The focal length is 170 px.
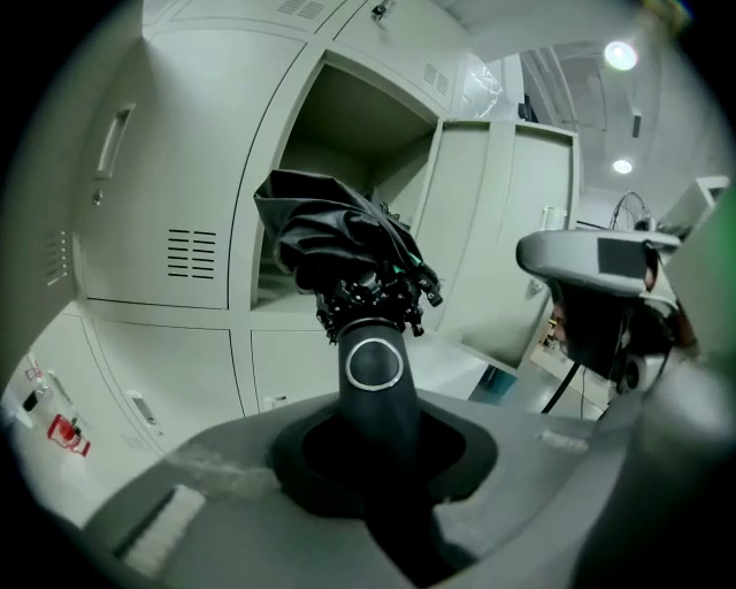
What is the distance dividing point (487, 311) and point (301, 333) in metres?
0.294

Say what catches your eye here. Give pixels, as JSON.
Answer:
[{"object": "bunched canopy", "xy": [335, 229]}]

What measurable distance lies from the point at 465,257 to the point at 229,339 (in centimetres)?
37.8

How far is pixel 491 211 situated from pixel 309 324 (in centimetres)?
33.5

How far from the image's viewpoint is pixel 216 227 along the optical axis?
0.157 m

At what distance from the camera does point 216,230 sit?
15.8cm

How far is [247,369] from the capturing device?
234 millimetres

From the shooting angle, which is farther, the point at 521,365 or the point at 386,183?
the point at 386,183

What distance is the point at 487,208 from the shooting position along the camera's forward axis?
0.729 feet

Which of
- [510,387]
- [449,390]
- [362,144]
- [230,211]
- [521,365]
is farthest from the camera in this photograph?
[510,387]

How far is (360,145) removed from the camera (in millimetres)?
432

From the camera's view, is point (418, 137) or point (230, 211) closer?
point (230, 211)

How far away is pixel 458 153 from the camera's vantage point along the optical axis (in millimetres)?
243

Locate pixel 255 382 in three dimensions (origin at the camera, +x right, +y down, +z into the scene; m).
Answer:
(-0.197, 0.148, 0.247)

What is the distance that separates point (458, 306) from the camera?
0.265 metres

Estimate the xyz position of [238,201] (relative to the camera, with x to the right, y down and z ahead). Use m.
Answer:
(-0.156, -0.111, 0.160)

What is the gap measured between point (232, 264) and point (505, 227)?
38.4 centimetres

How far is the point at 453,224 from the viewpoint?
0.267 metres
